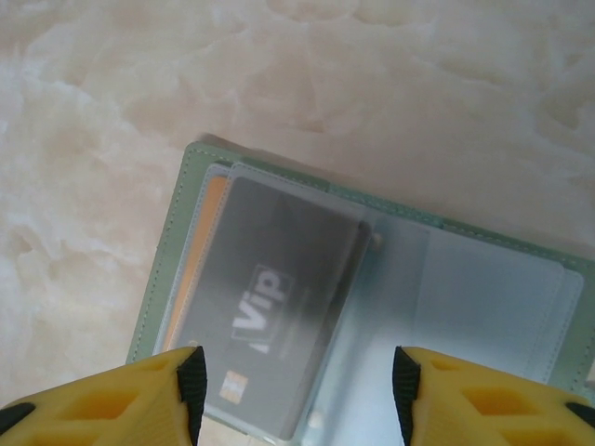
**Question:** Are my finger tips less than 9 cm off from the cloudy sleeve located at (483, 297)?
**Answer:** yes

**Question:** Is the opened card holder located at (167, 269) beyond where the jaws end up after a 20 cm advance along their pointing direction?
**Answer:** no

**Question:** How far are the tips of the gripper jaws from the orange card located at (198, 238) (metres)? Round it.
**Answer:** 0.07

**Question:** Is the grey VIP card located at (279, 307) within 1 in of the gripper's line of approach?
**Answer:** yes

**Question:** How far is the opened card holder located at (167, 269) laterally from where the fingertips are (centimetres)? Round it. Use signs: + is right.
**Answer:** -5

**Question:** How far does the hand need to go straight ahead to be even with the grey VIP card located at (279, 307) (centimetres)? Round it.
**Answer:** 4

